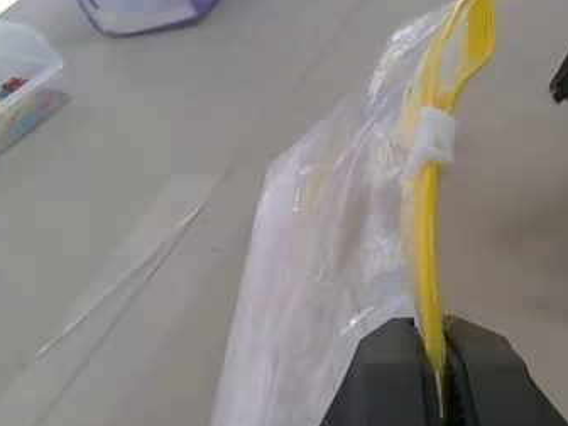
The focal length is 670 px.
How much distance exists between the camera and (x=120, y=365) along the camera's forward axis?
0.823ft

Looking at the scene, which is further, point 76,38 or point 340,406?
point 76,38

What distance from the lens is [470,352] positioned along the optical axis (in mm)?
77

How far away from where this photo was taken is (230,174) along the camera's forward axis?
0.320 m

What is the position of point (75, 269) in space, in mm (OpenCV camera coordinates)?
(-93, 26, 311)

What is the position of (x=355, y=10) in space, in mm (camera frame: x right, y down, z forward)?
(42, -116, 400)

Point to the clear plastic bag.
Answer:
(310, 264)

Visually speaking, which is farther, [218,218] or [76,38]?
[76,38]

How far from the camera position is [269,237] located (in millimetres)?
265

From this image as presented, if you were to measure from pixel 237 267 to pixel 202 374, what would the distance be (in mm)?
51

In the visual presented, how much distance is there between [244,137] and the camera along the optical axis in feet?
1.119

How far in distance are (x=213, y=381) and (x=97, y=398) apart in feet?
0.156

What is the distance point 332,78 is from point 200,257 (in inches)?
4.96

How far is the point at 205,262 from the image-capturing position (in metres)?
0.277

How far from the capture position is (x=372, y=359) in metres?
0.077

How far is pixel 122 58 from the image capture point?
0.479 metres

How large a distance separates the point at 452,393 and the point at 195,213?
24.2 cm
